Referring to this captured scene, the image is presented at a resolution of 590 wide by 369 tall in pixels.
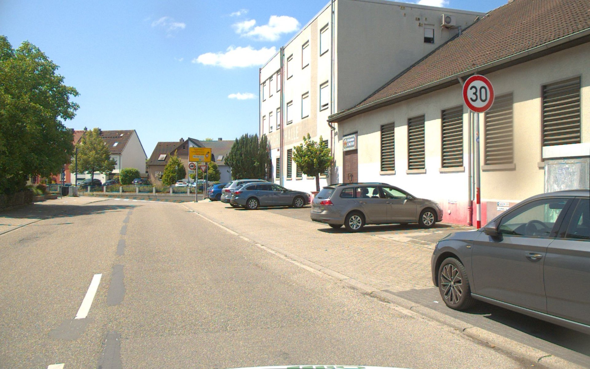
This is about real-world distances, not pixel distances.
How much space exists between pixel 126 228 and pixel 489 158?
12.3m

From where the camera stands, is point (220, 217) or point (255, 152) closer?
point (220, 217)

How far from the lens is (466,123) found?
56.0 ft

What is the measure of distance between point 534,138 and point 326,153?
1499 cm

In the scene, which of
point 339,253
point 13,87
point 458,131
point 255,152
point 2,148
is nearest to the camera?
point 339,253

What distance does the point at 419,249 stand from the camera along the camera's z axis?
11.6 metres

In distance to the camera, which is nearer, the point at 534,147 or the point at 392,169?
the point at 534,147

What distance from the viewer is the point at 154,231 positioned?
1617 cm

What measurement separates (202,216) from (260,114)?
23.6 meters

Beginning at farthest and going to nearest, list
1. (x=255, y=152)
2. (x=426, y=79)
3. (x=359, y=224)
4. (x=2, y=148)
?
1. (x=255, y=152)
2. (x=2, y=148)
3. (x=426, y=79)
4. (x=359, y=224)

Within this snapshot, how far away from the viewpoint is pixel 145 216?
22.8 metres

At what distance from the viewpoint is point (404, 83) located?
24212 millimetres

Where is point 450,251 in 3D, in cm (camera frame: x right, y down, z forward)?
(199, 88, 652)

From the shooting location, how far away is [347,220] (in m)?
15.6

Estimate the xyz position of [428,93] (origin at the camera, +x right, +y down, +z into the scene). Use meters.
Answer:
(4.98, -3.24, 19.27)

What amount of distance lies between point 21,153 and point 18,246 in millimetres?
16849

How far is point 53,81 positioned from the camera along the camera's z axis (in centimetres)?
3144

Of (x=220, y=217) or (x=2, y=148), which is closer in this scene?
(x=220, y=217)

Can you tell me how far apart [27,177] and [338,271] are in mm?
29716

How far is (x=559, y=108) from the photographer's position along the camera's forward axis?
44.3 feet

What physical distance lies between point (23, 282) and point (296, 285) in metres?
4.34

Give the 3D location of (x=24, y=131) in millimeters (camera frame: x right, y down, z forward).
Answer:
(-14478, -2512, 26116)

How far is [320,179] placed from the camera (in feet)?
101
